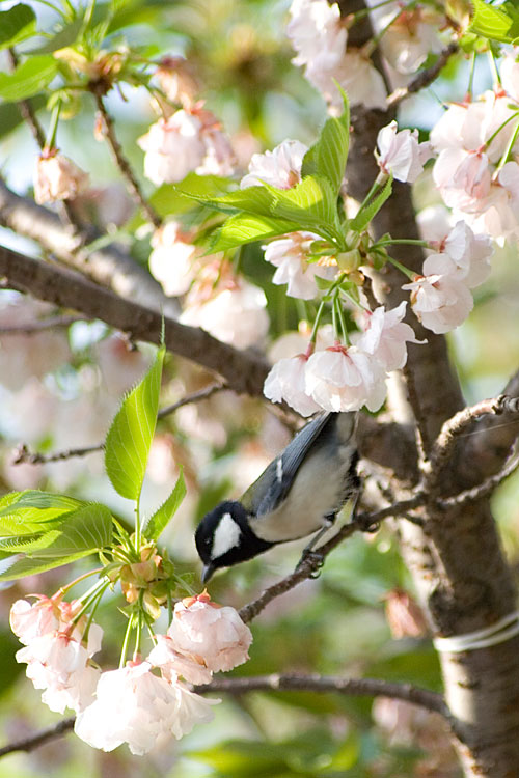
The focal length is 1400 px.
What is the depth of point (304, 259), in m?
0.588
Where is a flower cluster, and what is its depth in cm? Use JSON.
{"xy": [137, 682], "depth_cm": 54.2}
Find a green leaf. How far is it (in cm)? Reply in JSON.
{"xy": [134, 434], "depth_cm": 56.7}
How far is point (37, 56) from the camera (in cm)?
67.0
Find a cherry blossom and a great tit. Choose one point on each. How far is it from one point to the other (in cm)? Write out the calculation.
Cherry blossom: at (139, 711), depth: about 53.7 cm
Great tit: at (287, 496), depth: about 74.7 cm
Difference across the image: about 9.0 cm
Depth difference = 74.7 - 53.7 = 21.0 cm
Straight-line distance = sqrt(difference across the image^2 + depth difference^2) = sqrt(9.0^2 + 21.0^2) = 22.8 cm
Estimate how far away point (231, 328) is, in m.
0.754
